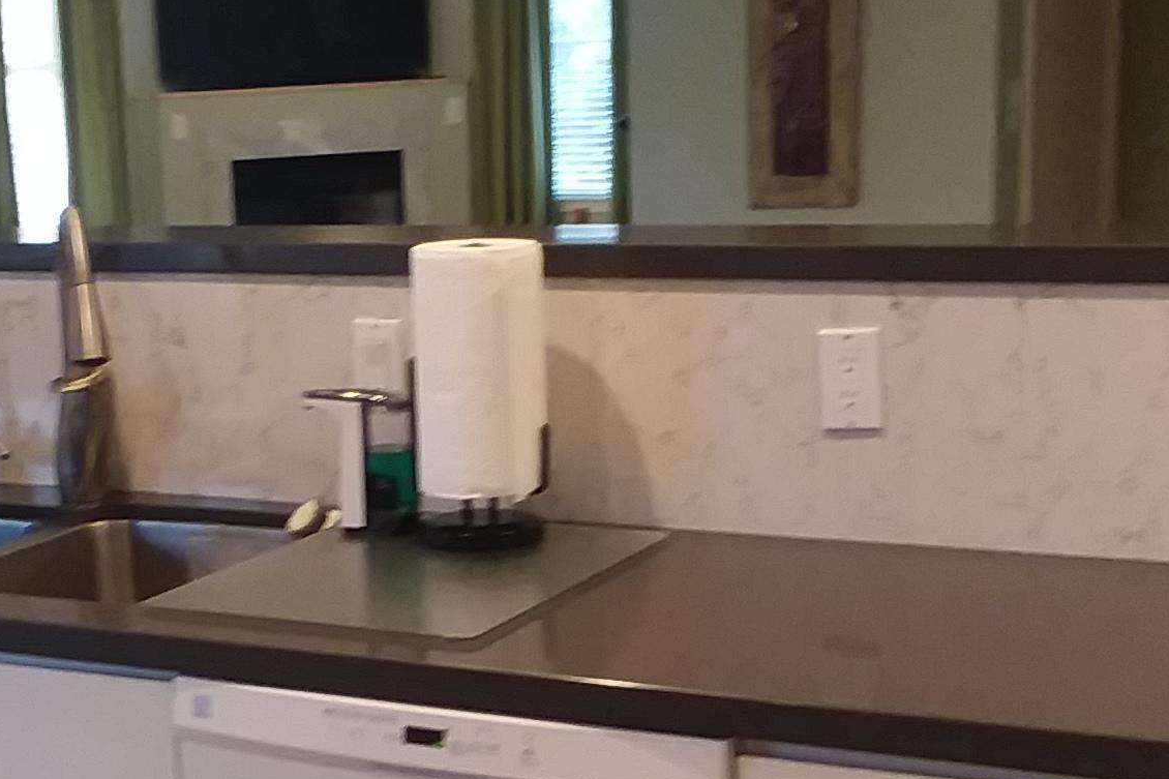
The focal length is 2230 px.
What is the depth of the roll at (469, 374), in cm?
263.7
